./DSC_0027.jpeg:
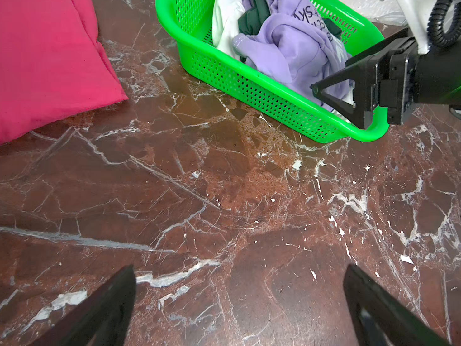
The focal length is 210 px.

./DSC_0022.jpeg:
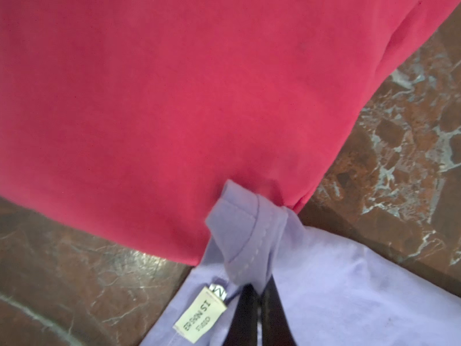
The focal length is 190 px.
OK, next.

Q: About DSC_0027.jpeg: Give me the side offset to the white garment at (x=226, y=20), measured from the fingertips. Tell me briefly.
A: Probably 0.016m left.
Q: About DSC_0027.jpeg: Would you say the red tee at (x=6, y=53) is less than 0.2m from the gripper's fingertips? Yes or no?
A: No.
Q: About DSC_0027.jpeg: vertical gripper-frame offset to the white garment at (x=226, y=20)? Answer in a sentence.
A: That's 0.121m up, gripper frame.
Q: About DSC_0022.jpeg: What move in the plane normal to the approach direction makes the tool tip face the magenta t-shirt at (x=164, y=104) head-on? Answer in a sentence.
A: Shift 0.038m left and 0.075m up.
